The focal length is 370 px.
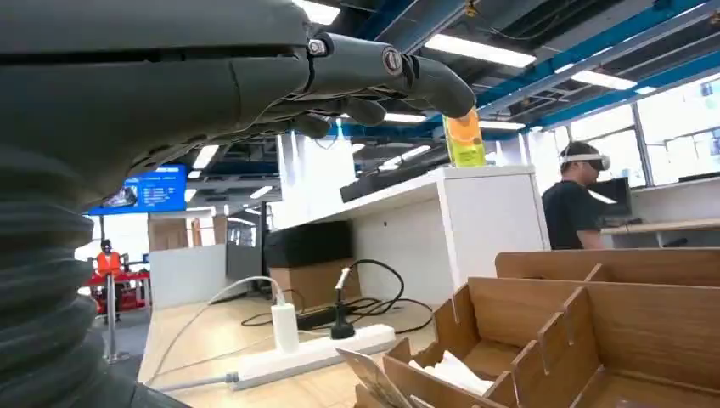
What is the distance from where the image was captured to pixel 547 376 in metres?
0.18

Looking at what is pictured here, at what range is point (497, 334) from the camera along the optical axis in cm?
25.4

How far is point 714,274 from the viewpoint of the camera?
16.7 cm

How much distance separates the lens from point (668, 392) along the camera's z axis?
167 millimetres

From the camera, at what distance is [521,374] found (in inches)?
6.76

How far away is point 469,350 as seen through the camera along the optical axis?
0.26 meters

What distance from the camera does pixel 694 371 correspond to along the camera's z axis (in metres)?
0.16
